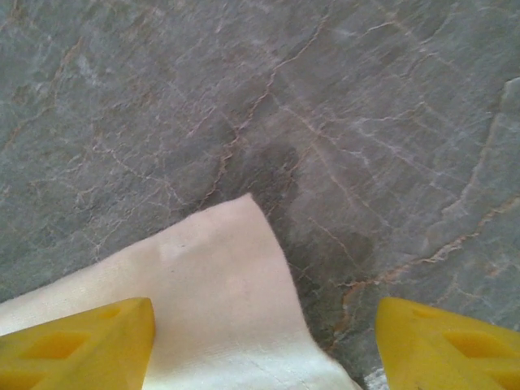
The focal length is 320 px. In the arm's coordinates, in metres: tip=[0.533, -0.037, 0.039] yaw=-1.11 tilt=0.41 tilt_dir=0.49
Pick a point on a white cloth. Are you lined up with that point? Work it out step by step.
White cloth: pixel (214, 274)
Spot straight below the gripper: (264, 302)
Offset right in the picture ≈ -0.016 m
Offset up in the picture ≈ 0.008 m
Picture right, in the arm's axes = (cos(yaw), sin(yaw)) = (cos(-1.11), sin(-1.11)) = (0.445, -0.896)
Picture up, in the arm's axes = (-sin(yaw), cos(yaw)) = (0.896, 0.445)
Move = offset right · picture right + offset up · picture up = -0.016 · (0.445, -0.896) + 0.008 · (0.896, 0.445) = (0.000, 0.018) m
Target = tip + move = (0.533, -0.037) + (0.000, 0.018) = (0.533, -0.019) m
Distance to move = √(0.000² + 0.018²) = 0.018 m
Lined up (within 0.02 m)? 0.018 < 0.02, so yes
